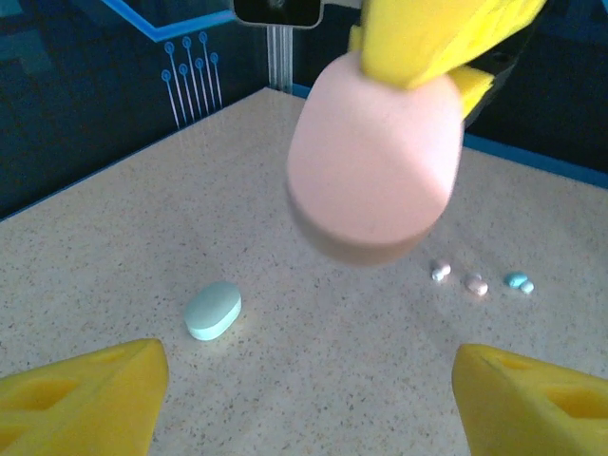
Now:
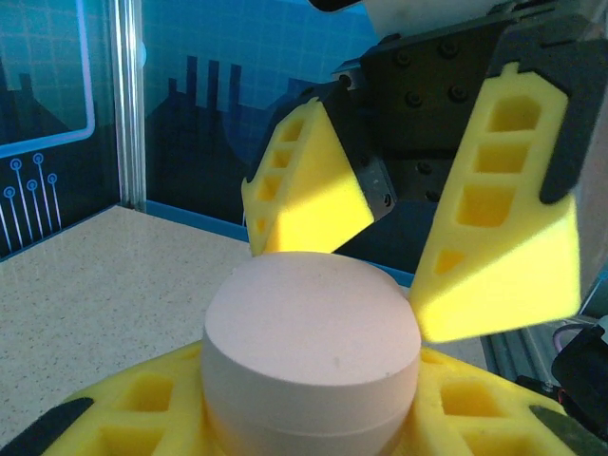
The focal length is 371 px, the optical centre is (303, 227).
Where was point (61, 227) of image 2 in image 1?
[222, 105]
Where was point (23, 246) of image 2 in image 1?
[194, 119]
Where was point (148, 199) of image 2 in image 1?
[294, 83]
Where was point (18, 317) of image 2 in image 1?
[195, 172]
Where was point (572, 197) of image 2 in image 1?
out of view
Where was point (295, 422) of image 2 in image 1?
moved
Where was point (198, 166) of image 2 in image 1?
[343, 44]
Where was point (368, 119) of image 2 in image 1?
out of view
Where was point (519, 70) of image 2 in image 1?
out of view
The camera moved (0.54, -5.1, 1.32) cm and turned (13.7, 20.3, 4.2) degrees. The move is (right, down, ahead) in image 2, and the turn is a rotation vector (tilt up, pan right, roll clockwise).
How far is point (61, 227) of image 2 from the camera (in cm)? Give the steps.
In image 1: (222, 105)
Lens distortion: small
Corrected for the turn = (222, 105) rotated by (-13.7, -20.3, -4.2) degrees = (67, 199)
Shift in y = 199 - 227 = -28 px
Pixels from centre = 199 - 227 = -28 px
Depth = (focal length · move down - pixels from centre · move ahead) / shift = (371 · (-5.1) - (-28) · 1.32) / (-28) = (-1892.1 - (-36.96)) / (-28) = -1855.14 / (-28) = 66.3 cm
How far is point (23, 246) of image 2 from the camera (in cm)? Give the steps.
In image 1: (194, 119)
Lens distortion: small
Corrected for the turn = (194, 119) rotated by (-13.7, -20.3, -4.2) degrees = (29, 215)
Shift in y = 215 - 246 = -31 px
Pixels from centre = 215 - 227 = -12 px
Depth = (focal length · move down - pixels from centre · move ahead) / shift = (371 · (-5.1) - (-12) · 1.32) / (-31) = (-1892.1 - (-15.84)) / (-31) = -1876.26 / (-31) = 60.5 cm
